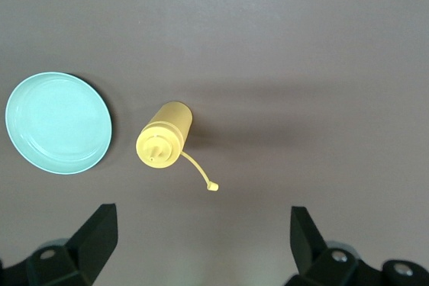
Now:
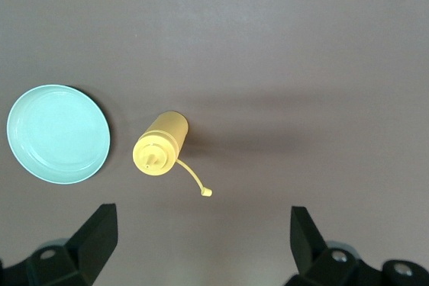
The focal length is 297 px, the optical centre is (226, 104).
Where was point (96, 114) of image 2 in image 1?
[98, 103]
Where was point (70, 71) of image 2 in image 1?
[71, 58]
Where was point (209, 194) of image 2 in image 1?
[215, 188]
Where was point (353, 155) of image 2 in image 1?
[360, 149]
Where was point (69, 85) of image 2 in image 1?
[70, 73]
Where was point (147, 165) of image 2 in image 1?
[151, 158]
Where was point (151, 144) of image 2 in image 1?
[155, 136]
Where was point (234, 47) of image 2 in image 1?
[242, 36]
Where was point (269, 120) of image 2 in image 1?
[276, 112]
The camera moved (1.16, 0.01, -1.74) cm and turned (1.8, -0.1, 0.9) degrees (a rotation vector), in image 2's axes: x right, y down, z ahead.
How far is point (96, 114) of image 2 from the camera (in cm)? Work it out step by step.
Same point in image 1: (98, 103)
Lens distortion: small
With the camera's turn undone = (98, 103) rotated by (-1.8, 0.1, -0.9) degrees = (99, 114)
Shift in x = 99 - 96 = 3 px, too small to triangulate
Estimated depth ~ 57.1 cm
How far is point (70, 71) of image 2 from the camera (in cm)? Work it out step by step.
Same point in image 1: (71, 58)
Lens distortion: small
With the camera's turn undone = (71, 58) rotated by (-1.8, 0.1, -0.9) degrees = (72, 70)
Shift in x = 72 - 70 = 2 px, too small to triangulate
Estimated depth ~ 56.6 cm
